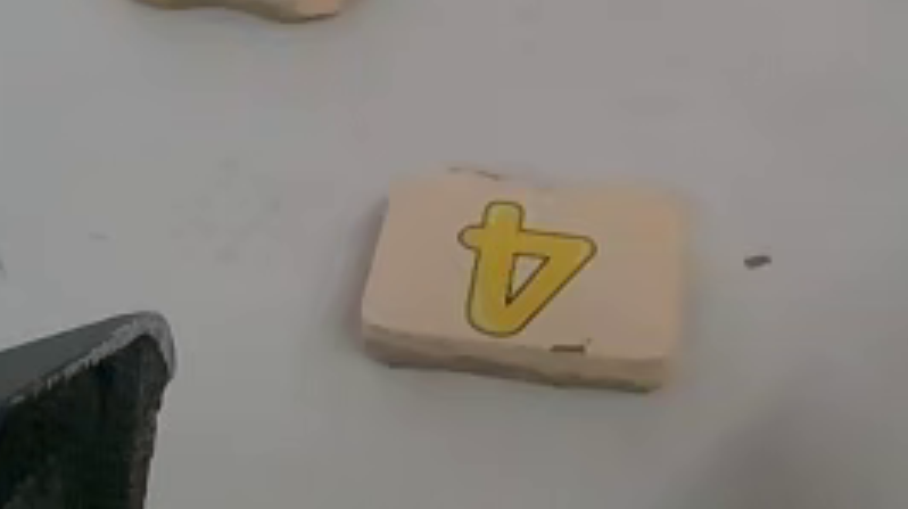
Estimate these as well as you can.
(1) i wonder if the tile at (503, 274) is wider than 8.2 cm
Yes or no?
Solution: no
